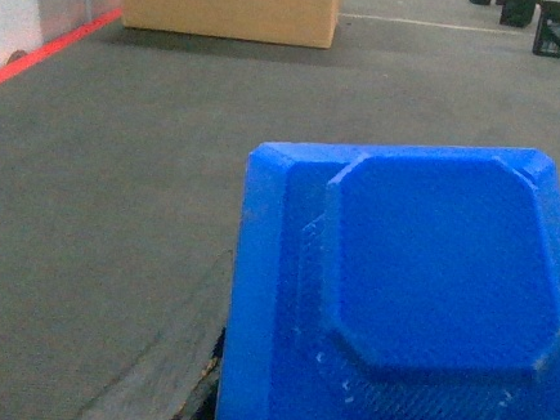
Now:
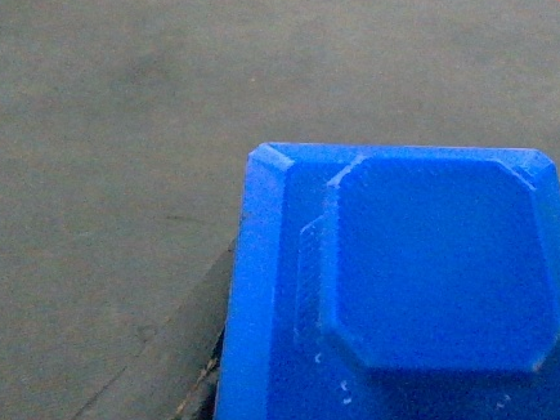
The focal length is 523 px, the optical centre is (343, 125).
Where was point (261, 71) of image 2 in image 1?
hidden
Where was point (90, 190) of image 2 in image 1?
hidden
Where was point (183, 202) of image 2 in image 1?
hidden
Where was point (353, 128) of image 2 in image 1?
hidden
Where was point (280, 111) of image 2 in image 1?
hidden
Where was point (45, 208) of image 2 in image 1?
hidden
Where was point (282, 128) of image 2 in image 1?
hidden
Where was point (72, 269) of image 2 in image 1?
hidden
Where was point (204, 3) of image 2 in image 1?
[387, 95]
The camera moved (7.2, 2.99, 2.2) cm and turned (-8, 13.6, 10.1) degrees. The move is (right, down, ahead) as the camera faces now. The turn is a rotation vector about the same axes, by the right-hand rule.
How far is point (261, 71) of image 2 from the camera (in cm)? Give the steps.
In image 1: hidden, so can't triangulate
Depth ≈ 65.0 cm
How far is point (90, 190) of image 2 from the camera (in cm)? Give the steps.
In image 1: hidden, so can't triangulate
Depth ≈ 43.6 cm
